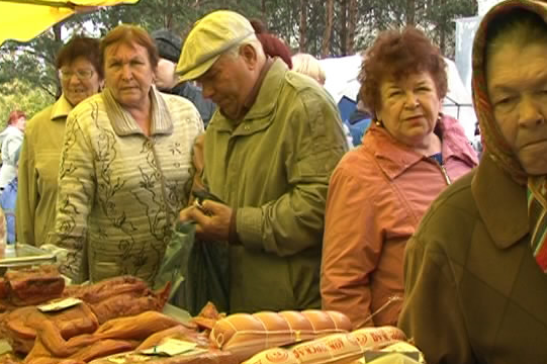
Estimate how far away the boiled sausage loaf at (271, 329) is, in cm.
182.8
